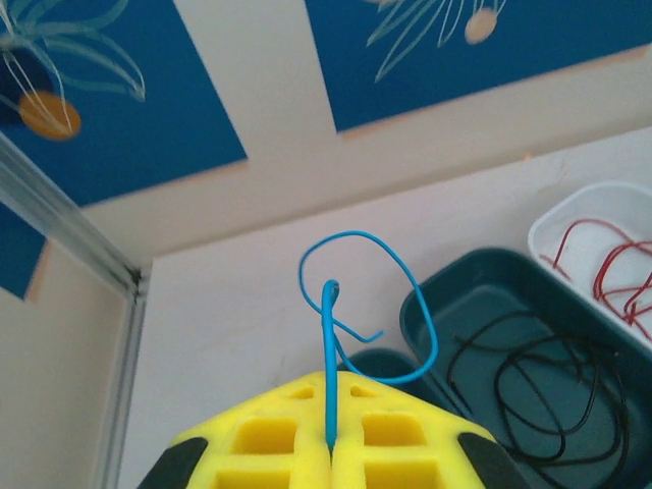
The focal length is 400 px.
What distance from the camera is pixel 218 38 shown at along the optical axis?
0.418 m

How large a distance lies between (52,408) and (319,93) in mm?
490

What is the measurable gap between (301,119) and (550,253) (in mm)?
351

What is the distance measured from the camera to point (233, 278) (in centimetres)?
58.6

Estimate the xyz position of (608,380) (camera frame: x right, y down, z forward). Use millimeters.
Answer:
(279, 135, 392)

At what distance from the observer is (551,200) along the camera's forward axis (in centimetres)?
54.7

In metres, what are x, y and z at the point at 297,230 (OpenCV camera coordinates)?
(-0.044, -0.020, 0.616)

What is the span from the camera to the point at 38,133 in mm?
465

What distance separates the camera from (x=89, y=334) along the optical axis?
0.558 metres

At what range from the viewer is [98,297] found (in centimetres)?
59.7

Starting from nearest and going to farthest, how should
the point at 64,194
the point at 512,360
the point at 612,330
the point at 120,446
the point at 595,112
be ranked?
the point at 612,330 → the point at 512,360 → the point at 120,446 → the point at 64,194 → the point at 595,112

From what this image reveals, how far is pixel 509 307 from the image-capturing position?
0.465 meters

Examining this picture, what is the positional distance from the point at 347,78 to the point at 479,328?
0.330 meters

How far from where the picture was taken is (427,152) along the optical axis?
0.582 meters

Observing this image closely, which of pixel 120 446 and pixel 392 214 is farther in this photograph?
pixel 392 214

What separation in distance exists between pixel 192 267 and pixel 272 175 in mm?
192

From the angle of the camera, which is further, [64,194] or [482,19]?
[64,194]

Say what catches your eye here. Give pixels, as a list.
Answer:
- blue wire (326, 347)
